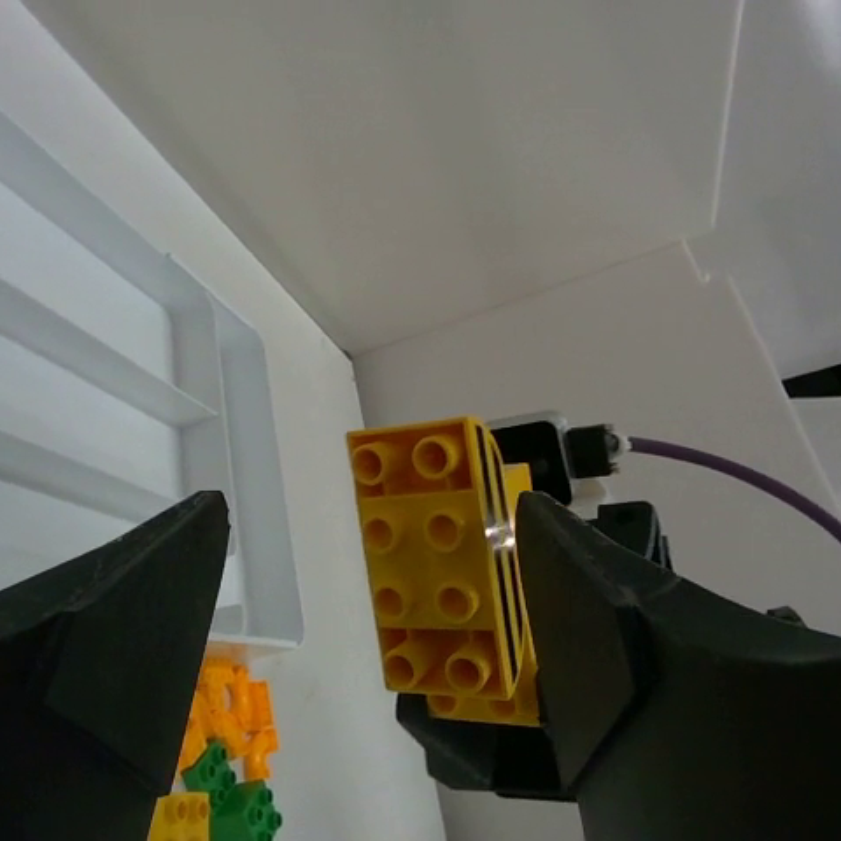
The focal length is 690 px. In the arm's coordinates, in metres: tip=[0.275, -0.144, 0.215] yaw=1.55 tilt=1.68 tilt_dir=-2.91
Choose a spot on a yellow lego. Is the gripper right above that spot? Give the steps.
Yellow lego: at (435, 500)
Where the gripper would land: (379, 504)
Error right in the image ≈ 0.001 m
Error up in the image ≈ -0.003 m
Image right, in the arm's axes = (cos(yaw), sin(yaw)) = (cos(1.55), sin(1.55)) = (0.021, 1.000)
Image up, in the arm's axes = (-sin(yaw), cos(yaw)) = (-1.000, 0.021)
Move = error right * image right + error up * image up = 0.001 * (0.021, 1.000) + (-0.003) * (-1.000, 0.021) = (0.003, 0.001) m
New position = tip + move = (0.275, -0.144) + (0.003, 0.001) = (0.278, -0.143) m
Length of the move = sqrt(0.003^2 + 0.001^2) = 0.003 m
Lined up (within 0.02 m)? 0.003 < 0.02, so yes
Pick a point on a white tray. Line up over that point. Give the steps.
White tray: at (49, 384)
Where the gripper would land: (379, 504)
Error right in the image ≈ 0.012 m, after correcting for the viewing angle (in raw pixels, the point is left of the landing spot)
Error up in the image ≈ 0.206 m
Image right, in the arm's axes = (cos(yaw), sin(yaw)) = (cos(1.55), sin(1.55)) = (0.021, 1.000)
Image up, in the arm's axes = (-sin(yaw), cos(yaw)) = (-1.000, 0.021)
Move = error right * image right + error up * image up = 0.012 * (0.021, 1.000) + 0.206 * (-1.000, 0.021) = (-0.206, 0.016) m
New position = tip + move = (0.275, -0.144) + (-0.206, 0.016) = (0.069, -0.128) m
Length of the move = sqrt((-0.206)^2 + 0.016^2) = 0.207 m
Lined up before the move (within 0.02 m)? 0.207 >= 0.02, so no
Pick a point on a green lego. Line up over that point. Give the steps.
Green lego: at (253, 805)
Where the gripper would land: (379, 504)
Error right in the image ≈ 0.249 m, after correcting for the viewing angle (in raw pixels, the point is left of the landing spot)
Error up in the image ≈ 0.086 m, after correcting for the viewing angle (in raw pixels, the point is below the landing spot)
Image right, in the arm's axes = (cos(yaw), sin(yaw)) = (cos(1.55), sin(1.55)) = (0.021, 1.000)
Image up, in the arm's axes = (-sin(yaw), cos(yaw)) = (-1.000, 0.021)
Move = error right * image right + error up * image up = 0.249 * (0.021, 1.000) + 0.086 * (-1.000, 0.021) = (-0.081, 0.251) m
New position = tip + move = (0.275, -0.144) + (-0.081, 0.251) = (0.194, 0.107) m
Length of the move = sqrt((-0.081)^2 + 0.251^2) = 0.264 m
Lined up before the move (within 0.02 m)? 0.264 >= 0.02, so no
